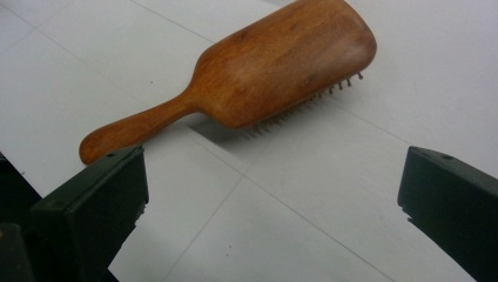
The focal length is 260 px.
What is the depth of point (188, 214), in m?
0.188
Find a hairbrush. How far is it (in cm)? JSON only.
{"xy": [258, 82], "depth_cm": 17.6}
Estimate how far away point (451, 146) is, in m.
0.190
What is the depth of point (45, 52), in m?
0.274
